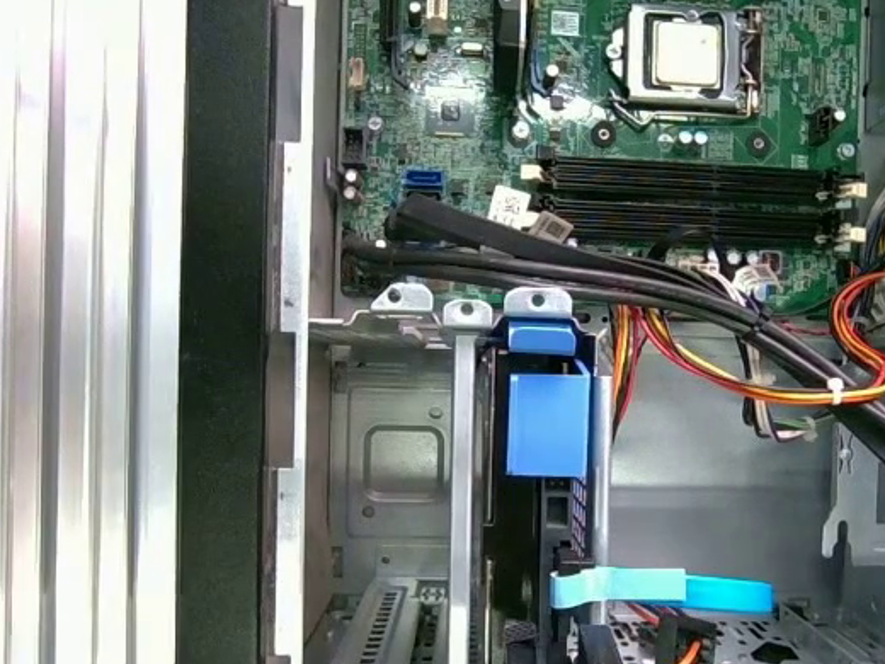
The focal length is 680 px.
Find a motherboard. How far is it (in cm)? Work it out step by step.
Pixel: (627, 111)
Opposite edges: (341, 139), (856, 139)
Size in the image = 856 - 341 = 515 px
Physical size ≈ 24.5 cm
Depth = focal length * physical size / size in the image = 680 * 24.5 / 515 = 32.3 cm
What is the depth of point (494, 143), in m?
0.311
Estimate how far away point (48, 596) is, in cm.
31.6
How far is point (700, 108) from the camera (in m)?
0.315
